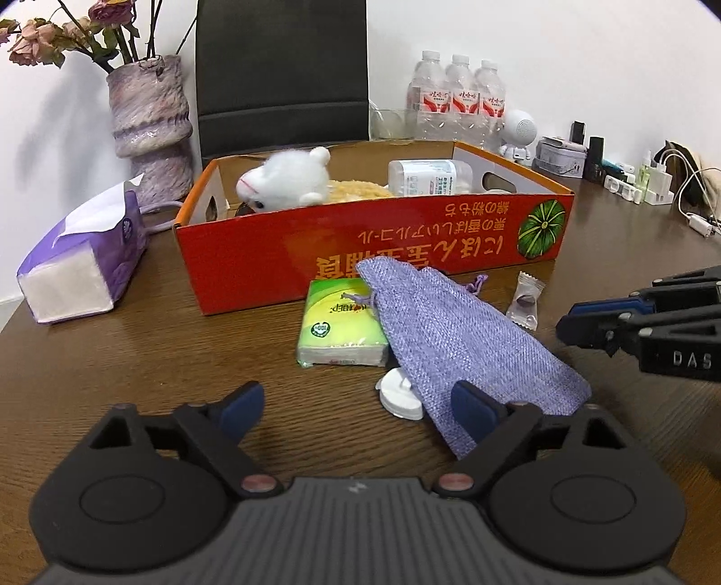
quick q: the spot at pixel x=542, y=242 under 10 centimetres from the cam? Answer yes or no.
No.
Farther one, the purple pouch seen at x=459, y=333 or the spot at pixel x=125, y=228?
The spot at pixel x=125, y=228.
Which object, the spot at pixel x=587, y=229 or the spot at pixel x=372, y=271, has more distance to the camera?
The spot at pixel x=587, y=229.
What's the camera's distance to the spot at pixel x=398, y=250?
23.9 centimetres.
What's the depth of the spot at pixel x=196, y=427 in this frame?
7.9 centimetres.
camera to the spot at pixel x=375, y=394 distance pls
17.6 centimetres.
